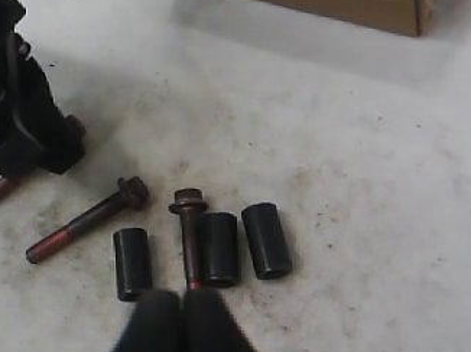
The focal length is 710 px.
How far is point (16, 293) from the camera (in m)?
0.382
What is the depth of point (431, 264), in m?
0.322
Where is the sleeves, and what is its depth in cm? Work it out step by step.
Location: (218, 248)
Edge pixels: (217, 212), (223, 288)
Span in the image = sqrt((223 - 217)^2 + (288 - 212)^2) = 76 px
True span: about 3.7 cm
Distance from the camera = focal length * true span / span in the image = 710 * 3.7 / 76 = 34.6 cm
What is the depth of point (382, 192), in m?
0.343
